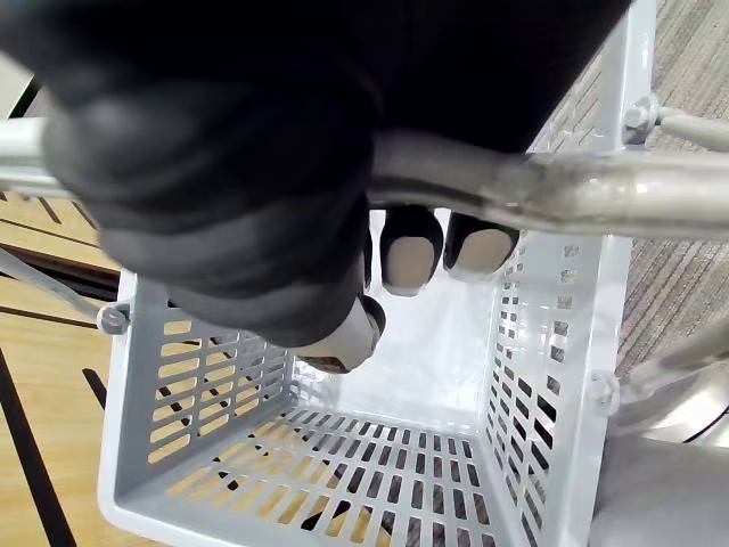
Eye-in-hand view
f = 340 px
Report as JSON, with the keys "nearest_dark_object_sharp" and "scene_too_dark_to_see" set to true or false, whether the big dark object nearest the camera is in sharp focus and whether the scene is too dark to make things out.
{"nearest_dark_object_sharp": false, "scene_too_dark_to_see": false}
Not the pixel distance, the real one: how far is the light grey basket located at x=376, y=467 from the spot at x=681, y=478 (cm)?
19.0 centimetres
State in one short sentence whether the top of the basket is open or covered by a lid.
The top of the basket is open, with no lid on it.
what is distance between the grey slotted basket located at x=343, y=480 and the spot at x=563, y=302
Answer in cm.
About 19.6 centimetres, straight-line.
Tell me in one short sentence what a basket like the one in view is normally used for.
It is normally used for holding and carrying items.
